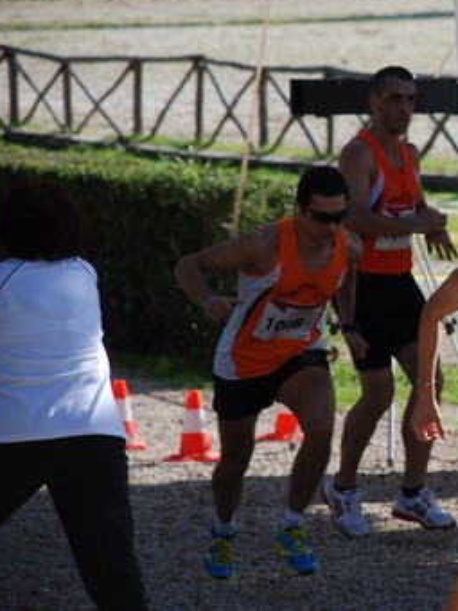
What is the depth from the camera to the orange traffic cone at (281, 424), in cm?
1937.5
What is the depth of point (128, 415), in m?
19.06
